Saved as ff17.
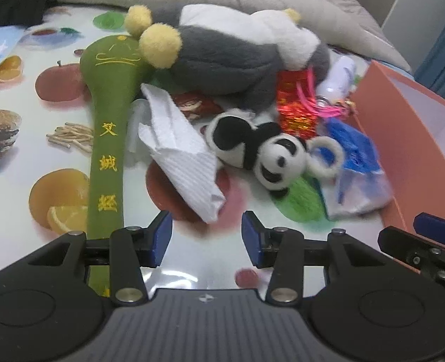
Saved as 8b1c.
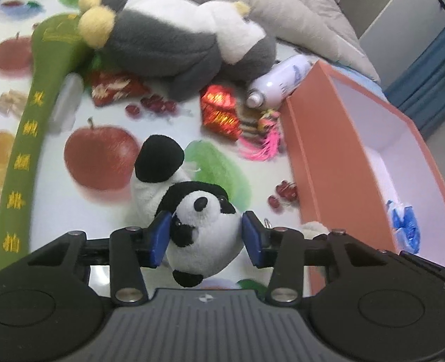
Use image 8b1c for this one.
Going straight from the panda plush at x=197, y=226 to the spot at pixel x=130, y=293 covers 7.6 centimeters.
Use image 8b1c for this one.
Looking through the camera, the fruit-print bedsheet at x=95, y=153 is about 25.4 centimeters away.
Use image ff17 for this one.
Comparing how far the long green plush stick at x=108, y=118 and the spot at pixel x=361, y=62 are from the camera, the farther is the spot at pixel x=361, y=62.
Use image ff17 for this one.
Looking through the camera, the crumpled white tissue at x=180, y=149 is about 22.8 centimeters away.
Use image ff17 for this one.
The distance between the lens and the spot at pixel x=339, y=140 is 29.2 centimeters.
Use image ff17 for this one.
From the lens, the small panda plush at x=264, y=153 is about 24.4 centimeters away.
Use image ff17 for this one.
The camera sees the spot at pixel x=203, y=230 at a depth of 23.5 centimeters.
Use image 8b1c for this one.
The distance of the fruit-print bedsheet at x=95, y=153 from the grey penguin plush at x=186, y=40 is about 17.2 centimeters.
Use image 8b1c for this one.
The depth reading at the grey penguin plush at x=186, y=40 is 28.4 centimeters.
